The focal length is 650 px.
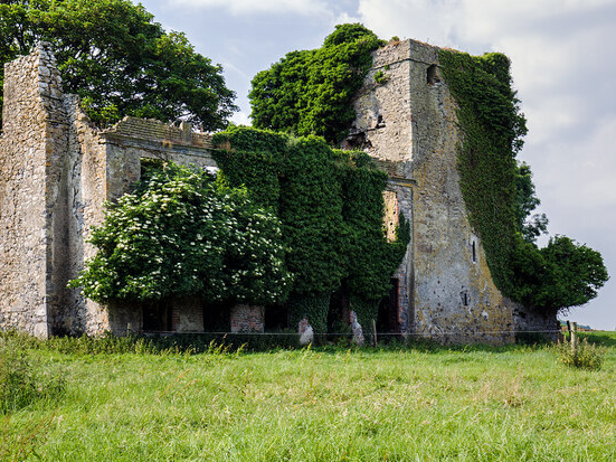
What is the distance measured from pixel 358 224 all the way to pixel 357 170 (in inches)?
75.3

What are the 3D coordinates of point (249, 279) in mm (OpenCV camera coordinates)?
(-1579, 1307, 17575)

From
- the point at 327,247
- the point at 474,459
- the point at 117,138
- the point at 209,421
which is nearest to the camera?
the point at 474,459

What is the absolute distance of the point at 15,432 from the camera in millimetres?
7286

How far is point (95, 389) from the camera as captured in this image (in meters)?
9.39

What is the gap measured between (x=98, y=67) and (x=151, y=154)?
8.63m

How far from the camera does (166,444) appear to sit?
6877mm

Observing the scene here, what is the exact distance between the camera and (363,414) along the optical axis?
7654 mm

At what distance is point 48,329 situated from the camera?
17399 millimetres

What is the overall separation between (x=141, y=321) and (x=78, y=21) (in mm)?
12629

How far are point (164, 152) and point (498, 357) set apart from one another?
10.7 metres

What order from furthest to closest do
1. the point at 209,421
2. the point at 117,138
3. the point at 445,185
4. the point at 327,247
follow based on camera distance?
the point at 445,185
the point at 327,247
the point at 117,138
the point at 209,421

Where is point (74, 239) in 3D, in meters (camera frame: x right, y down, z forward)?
(-6.44, 0.25, 17.91)

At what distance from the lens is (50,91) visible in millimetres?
18562

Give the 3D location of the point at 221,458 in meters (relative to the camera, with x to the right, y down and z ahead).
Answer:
(-0.83, 2.20, 6.26)

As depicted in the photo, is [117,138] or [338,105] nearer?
[117,138]

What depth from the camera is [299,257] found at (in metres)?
19.9

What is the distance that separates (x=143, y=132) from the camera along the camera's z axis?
1767cm

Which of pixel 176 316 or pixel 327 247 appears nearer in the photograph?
pixel 176 316

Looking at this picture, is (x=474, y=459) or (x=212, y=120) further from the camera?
(x=212, y=120)

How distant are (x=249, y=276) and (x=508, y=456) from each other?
11807 mm

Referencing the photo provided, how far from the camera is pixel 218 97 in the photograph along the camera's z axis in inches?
1120

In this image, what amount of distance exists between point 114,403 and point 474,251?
18.9m
